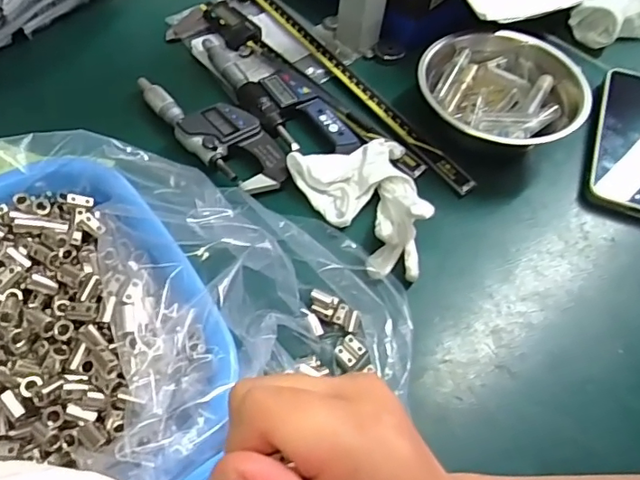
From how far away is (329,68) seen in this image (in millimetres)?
481

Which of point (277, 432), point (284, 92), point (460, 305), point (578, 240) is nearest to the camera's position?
point (277, 432)

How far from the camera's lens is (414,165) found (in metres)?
0.422

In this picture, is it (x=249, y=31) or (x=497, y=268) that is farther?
(x=249, y=31)

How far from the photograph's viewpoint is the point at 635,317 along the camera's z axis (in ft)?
1.219

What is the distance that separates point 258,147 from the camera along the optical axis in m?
0.412

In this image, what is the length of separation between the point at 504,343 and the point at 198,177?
22.2 centimetres

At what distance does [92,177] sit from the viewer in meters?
0.309

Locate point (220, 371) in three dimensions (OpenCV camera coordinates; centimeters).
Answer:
(-4.8, 6.2, 24.8)

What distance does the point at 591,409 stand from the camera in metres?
0.335

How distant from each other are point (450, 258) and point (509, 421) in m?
0.118

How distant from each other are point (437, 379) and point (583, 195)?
0.663ft

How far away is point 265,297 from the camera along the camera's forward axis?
0.297 meters

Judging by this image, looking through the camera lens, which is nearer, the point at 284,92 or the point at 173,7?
the point at 284,92

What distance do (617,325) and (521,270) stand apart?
0.070m

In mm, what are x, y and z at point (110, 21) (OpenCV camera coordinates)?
(-209, -219, 512)

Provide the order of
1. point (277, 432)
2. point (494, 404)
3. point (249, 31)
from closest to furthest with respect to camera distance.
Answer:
point (277, 432) → point (494, 404) → point (249, 31)

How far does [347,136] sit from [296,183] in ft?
0.208

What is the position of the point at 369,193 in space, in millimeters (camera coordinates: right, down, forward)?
(36, -34, 388)

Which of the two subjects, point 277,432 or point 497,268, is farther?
point 497,268

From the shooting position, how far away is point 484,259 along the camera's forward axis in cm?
38.9

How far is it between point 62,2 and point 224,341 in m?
0.420

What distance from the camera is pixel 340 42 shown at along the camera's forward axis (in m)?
0.499
